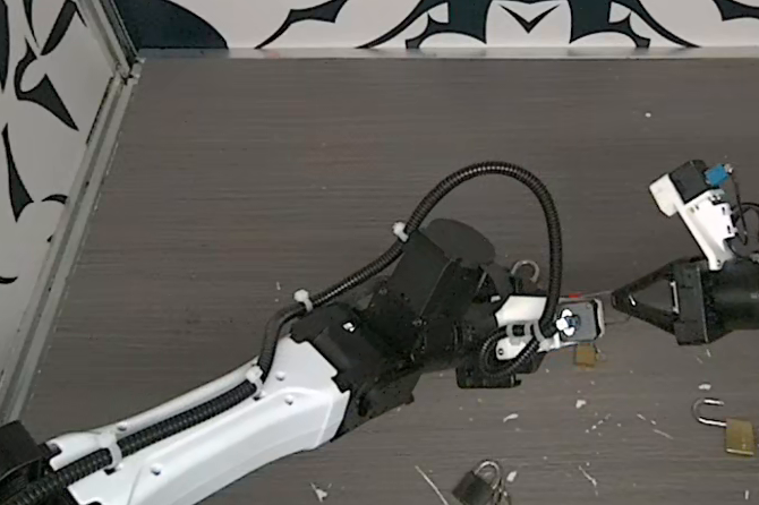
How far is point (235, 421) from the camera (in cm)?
51.2
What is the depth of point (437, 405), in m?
0.913
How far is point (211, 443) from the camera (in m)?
0.496
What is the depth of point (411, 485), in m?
0.862
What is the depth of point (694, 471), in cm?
87.4
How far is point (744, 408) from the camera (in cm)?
91.4
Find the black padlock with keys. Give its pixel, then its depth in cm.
(483, 489), 85.0 cm
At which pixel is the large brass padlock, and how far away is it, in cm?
(740, 435), 88.2 cm
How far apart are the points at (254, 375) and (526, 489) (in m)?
0.430
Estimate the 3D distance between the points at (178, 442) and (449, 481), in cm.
43.3
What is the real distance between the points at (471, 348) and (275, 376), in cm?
19.1
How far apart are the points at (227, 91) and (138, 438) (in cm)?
87.1
